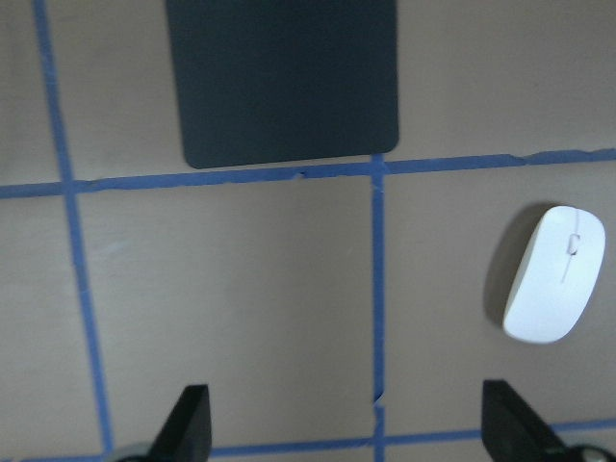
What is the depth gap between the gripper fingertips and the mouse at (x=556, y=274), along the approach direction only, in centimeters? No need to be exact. That'd be 18cm.
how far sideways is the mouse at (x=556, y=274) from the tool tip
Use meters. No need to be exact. Around 0.18m right.
